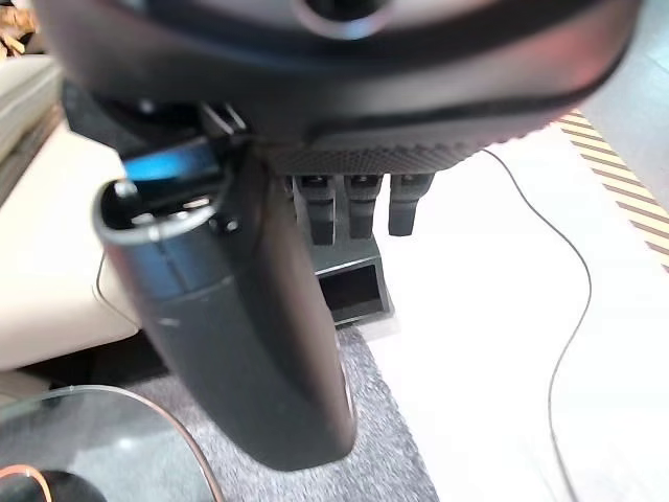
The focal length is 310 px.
Prompt: From the spot at (205, 481), how far is the spot at (564, 94), in centimetres?
Response: 31.9 centimeters.

Prompt: Estimate depth: the spot at (388, 417). (Unit: centimetres)
Response: 58.3 centimeters.

Prompt: Depth to the spot at (99, 297), please. (Unit: centimetres)
Response: 51.9 centimeters.

Prompt: Where along the depth axis is the spot at (564, 94), counting from the camera, in centimetres?
Response: 5.1 centimeters.

Prompt: closer to camera: the spot at (14, 91) or the spot at (133, 271)?
Response: The spot at (133, 271).

Prompt: Guess how far the spot at (401, 286) is from the lens. (Unit: centimetres)
Response: 75.7 centimeters.

Prompt: Estimate how far the spot at (401, 286) lies from the spot at (133, 271) in the physical scene. (Unit: centimetres)
Response: 73.5 centimeters.

Prompt: What's the camera's distance to the spot at (205, 481), in centimetres?
Response: 25.0 centimeters.

